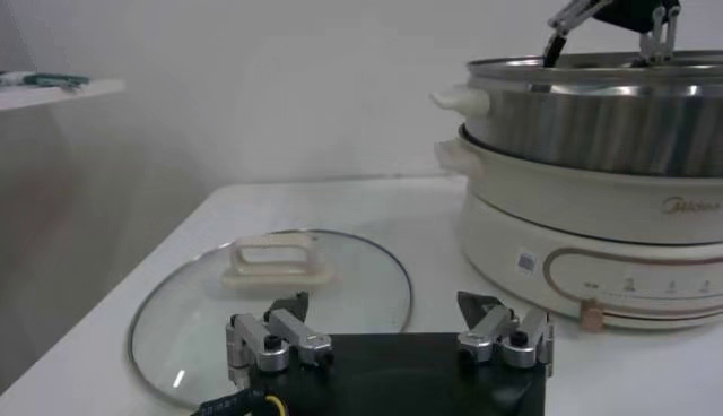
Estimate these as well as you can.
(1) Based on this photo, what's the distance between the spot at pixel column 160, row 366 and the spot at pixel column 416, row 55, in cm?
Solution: 57 cm.
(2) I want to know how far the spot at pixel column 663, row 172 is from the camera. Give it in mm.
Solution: 259 mm.
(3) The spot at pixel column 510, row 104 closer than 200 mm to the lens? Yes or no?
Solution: No.
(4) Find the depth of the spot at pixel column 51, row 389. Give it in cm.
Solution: 30 cm.
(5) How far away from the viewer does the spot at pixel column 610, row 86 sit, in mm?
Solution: 253 mm.
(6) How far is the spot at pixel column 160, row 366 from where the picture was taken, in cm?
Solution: 31 cm.
